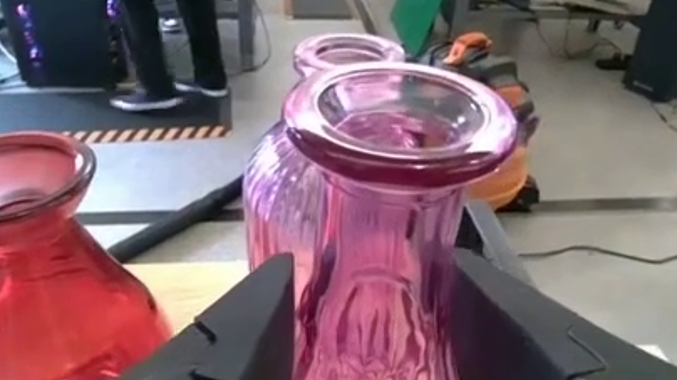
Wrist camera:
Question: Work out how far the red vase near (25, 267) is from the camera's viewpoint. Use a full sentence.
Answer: The camera's distance to the red vase near (25, 267) comes out to 14.3 cm.

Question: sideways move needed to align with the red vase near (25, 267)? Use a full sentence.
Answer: To be in line with the red vase near (25, 267), the fingertips should slide 8.9 cm to the left.

